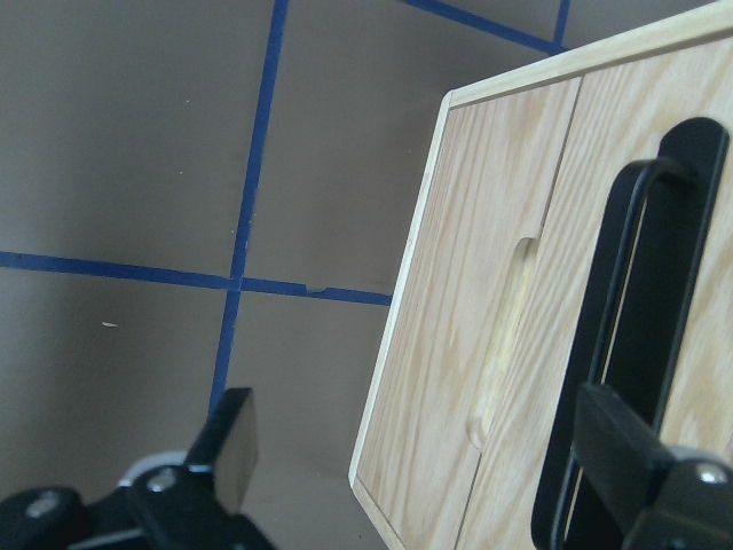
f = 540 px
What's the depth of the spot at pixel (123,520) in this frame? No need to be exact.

4 inches.

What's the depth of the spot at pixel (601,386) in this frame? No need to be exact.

6 inches.

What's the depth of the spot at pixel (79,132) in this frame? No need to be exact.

14 inches.

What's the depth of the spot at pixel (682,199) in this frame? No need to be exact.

8 inches.

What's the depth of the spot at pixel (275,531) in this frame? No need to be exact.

17 inches.

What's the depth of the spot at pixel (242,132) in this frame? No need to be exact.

15 inches.

